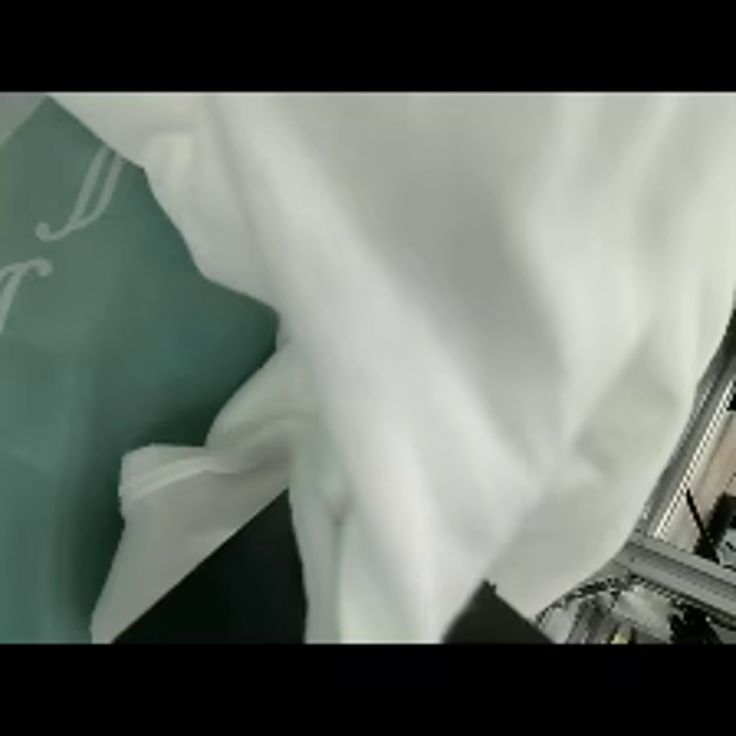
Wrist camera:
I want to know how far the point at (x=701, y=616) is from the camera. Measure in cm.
37.1 centimeters
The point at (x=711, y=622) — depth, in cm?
37.0 centimeters
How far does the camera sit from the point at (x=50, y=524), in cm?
17.3 centimeters
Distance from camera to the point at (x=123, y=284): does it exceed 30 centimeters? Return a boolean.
false
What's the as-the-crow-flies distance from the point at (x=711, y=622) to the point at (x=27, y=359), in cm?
33.8 centimeters
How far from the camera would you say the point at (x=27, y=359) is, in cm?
15.9 centimeters
